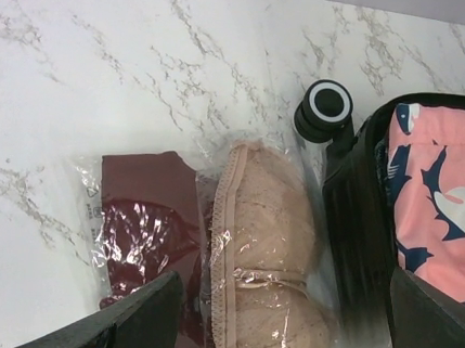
foreground pick, the maroon packet at (147, 190) vs the black wheel at (325, 107)	the maroon packet
the black wheel at (325, 107) to the maroon packet at (147, 190) straight line	0.21 metres
width (the black wheel at (325, 107))	0.05 metres
